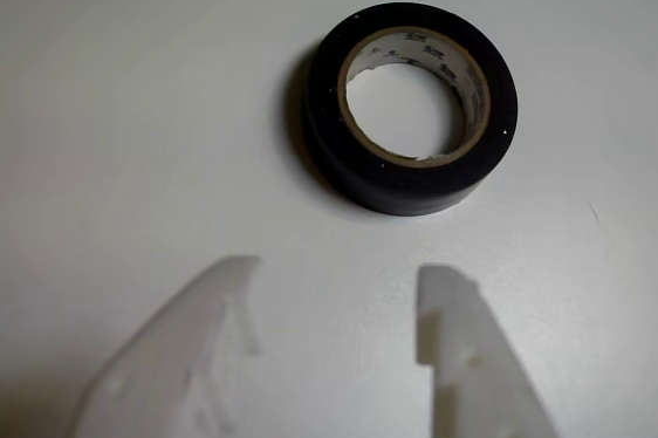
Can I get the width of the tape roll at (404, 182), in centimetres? Just about 9.3 centimetres.
